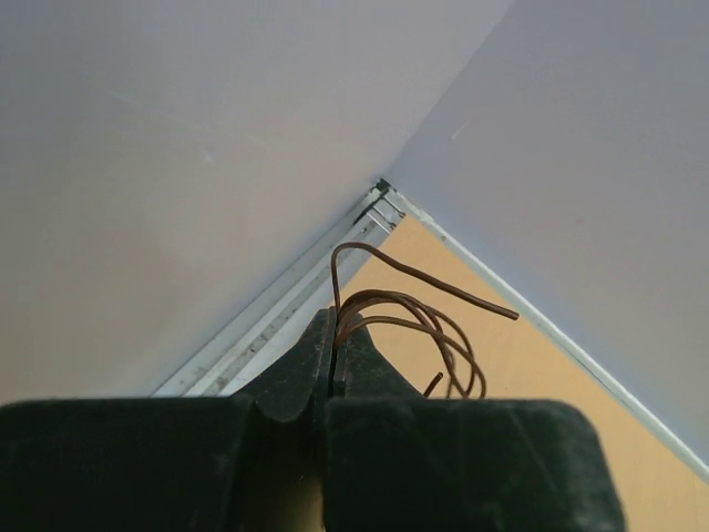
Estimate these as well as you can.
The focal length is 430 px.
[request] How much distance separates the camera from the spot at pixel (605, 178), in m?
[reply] Around 0.449 meters.
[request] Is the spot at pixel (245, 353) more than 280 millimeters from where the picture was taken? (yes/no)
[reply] Yes
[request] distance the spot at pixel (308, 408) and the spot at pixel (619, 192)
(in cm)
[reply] My estimate is 48.4 centimeters.
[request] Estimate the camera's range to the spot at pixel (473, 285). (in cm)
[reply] I'd say 53.3 centimeters.
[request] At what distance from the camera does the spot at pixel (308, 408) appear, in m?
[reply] 0.070 meters, roughly.
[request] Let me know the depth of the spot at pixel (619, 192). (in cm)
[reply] 44.9 centimeters from the camera.
